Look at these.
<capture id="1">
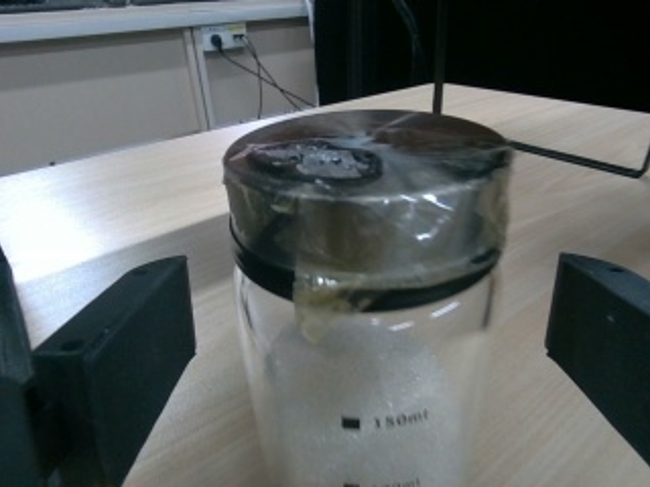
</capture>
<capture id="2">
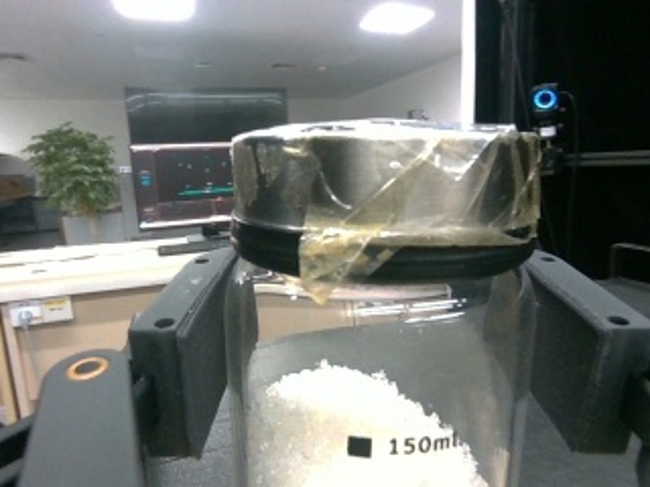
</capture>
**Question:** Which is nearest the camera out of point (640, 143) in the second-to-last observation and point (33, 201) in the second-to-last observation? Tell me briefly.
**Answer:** Point (33, 201) in the second-to-last observation.

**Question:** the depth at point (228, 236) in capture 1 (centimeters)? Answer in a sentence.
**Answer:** The depth is 35.9 cm.

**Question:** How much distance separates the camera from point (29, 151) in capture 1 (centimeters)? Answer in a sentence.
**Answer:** The depth is 117.3 cm.

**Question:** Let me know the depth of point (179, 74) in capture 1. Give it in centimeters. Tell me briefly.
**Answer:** 132.1 cm from the camera.

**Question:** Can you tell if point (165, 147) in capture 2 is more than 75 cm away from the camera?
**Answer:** yep

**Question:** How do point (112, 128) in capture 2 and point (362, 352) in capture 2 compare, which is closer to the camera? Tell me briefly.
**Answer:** Point (362, 352) in capture 2, it seems.

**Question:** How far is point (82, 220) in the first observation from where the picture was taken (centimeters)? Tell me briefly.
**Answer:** Maybe 39.6 cm.

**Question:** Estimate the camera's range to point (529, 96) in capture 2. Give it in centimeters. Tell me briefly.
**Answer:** 115.9 cm from the camera.

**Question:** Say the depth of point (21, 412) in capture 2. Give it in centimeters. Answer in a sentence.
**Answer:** I'd say 132.5 cm.

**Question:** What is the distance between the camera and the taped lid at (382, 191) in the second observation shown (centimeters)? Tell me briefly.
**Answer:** 6.6 cm from the camera.

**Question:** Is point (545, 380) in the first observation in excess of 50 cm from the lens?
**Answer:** nope

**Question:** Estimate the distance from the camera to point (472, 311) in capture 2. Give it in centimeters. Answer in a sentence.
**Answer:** The depth is 7.2 cm.

